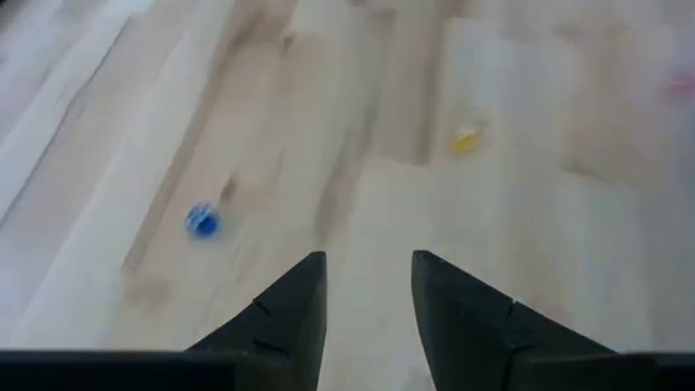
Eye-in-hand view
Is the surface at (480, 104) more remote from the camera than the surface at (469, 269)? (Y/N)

Y

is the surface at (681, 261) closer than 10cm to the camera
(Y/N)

N

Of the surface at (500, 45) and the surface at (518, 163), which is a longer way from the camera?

The surface at (500, 45) is further.

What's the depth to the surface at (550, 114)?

The surface at (550, 114) sits about 29.7cm away.

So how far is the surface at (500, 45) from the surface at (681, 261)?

The distance is about 19.8cm.

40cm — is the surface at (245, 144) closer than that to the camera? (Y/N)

Y

